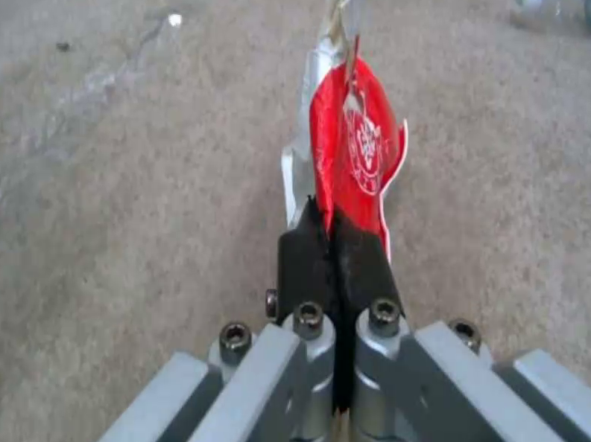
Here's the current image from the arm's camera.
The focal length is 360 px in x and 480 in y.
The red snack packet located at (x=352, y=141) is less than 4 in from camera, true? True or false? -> False.
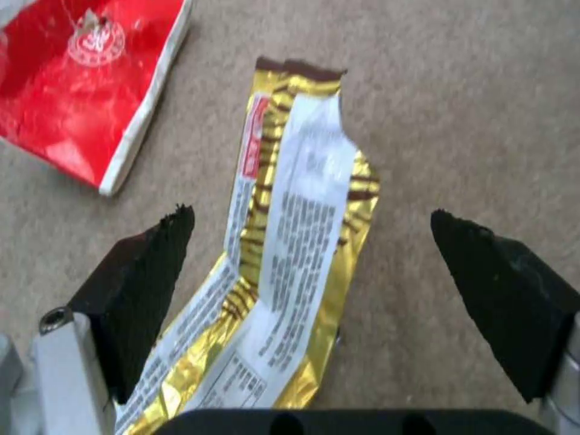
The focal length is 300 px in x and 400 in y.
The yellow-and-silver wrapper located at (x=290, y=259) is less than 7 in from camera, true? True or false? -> True.
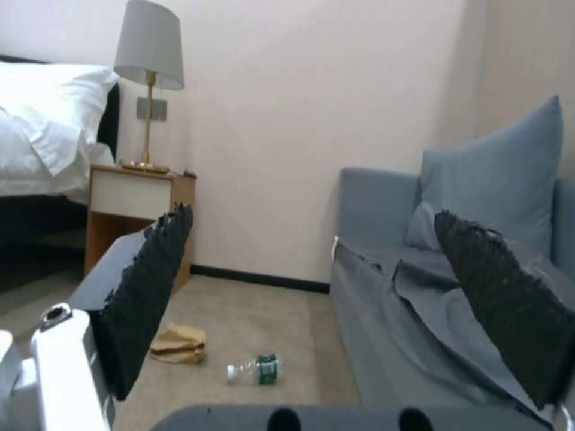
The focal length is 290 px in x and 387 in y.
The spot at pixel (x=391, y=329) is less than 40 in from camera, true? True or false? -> True.
